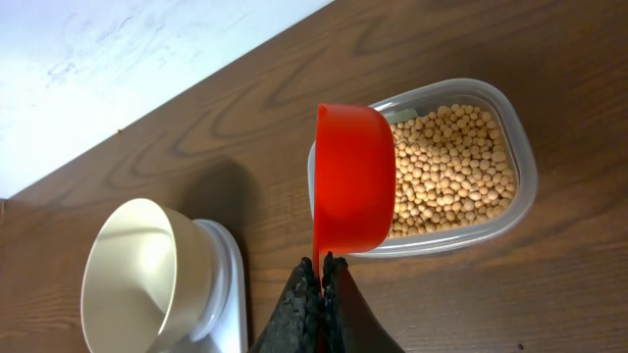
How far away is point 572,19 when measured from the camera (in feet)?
0.87

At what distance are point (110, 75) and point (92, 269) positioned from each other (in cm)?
29.0

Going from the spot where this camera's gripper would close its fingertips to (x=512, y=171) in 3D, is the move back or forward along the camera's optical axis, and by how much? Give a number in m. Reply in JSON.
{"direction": "forward", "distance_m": 0.113}

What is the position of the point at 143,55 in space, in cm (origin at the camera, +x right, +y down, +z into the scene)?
(-24.1, -17.2, 45.6)

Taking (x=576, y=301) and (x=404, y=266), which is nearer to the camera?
(x=576, y=301)

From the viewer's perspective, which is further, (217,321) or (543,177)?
(217,321)

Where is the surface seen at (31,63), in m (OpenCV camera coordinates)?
(-0.394, -0.157, 0.445)

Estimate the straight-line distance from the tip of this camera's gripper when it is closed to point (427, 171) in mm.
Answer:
177

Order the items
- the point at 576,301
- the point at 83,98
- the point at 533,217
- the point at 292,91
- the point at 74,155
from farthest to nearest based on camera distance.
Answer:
the point at 74,155, the point at 83,98, the point at 292,91, the point at 533,217, the point at 576,301

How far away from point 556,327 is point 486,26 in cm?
26.1

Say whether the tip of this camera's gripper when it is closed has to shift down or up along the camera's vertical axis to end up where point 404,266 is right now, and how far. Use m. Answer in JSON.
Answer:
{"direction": "down", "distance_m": 0.047}

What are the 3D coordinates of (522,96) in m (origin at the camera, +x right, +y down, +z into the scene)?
(0.181, -0.067, 0.270)

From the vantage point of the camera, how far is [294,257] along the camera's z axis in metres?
0.35

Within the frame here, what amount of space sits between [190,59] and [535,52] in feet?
1.41

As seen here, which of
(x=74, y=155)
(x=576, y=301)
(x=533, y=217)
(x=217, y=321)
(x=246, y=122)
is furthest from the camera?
(x=74, y=155)

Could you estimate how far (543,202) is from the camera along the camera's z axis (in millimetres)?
244

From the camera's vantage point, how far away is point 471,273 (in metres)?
0.26

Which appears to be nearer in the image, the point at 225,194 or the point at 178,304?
the point at 178,304

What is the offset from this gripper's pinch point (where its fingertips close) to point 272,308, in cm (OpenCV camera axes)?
(-4.2, 11.0, 25.0)

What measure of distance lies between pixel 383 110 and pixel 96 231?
573 millimetres

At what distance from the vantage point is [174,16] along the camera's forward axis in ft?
1.32

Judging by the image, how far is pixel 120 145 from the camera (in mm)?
609

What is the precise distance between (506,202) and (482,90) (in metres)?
0.08

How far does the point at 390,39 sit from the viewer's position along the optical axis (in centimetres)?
35.3

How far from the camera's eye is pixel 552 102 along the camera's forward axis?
25.7 centimetres

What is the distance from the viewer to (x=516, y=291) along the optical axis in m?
0.24

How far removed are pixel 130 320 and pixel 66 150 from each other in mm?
481
